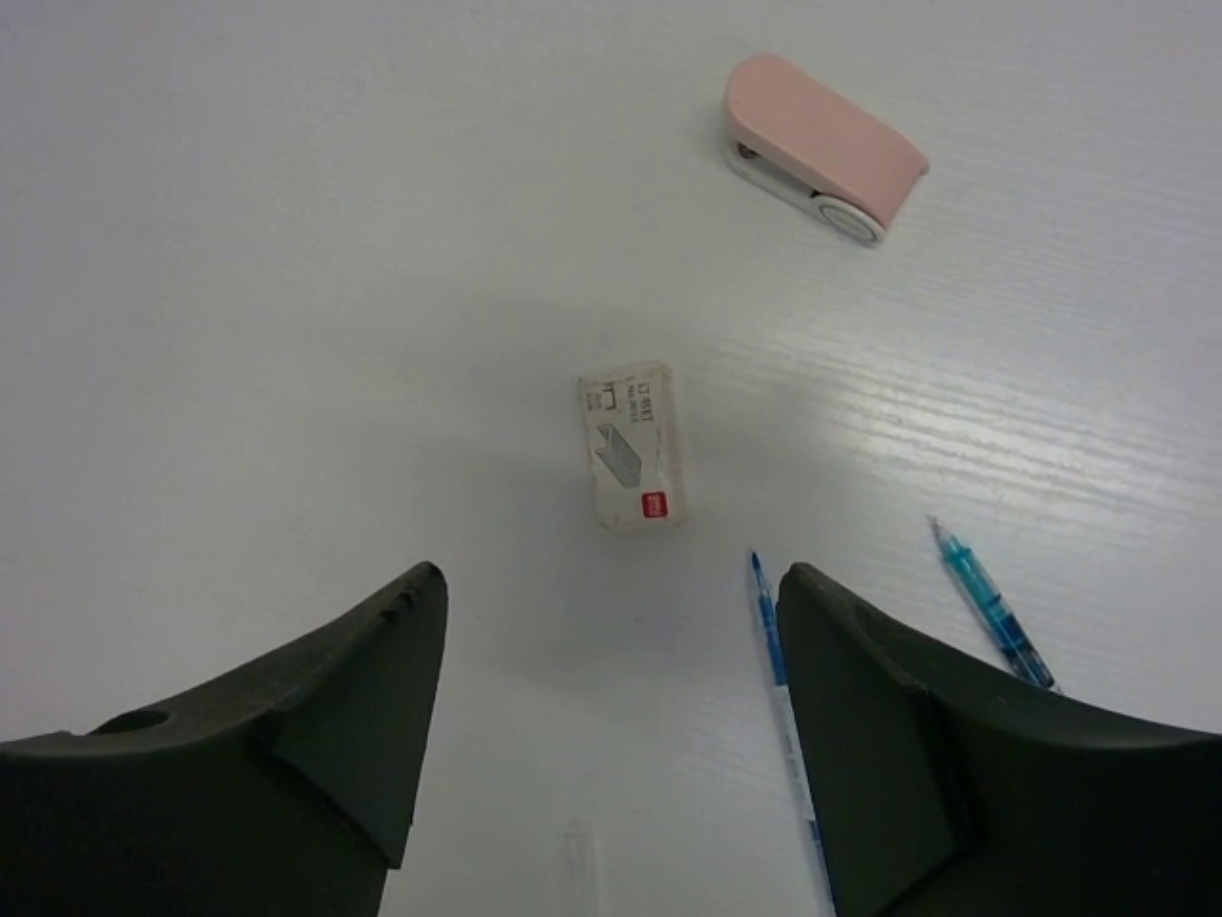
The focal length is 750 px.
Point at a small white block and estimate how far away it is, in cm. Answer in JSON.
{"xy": [629, 447], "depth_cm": 25.4}
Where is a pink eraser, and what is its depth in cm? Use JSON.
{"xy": [823, 146], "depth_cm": 21.7}
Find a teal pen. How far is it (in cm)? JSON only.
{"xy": [990, 602], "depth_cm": 24.1}
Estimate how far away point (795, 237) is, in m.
0.252
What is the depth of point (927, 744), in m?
0.078
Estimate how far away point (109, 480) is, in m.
0.317
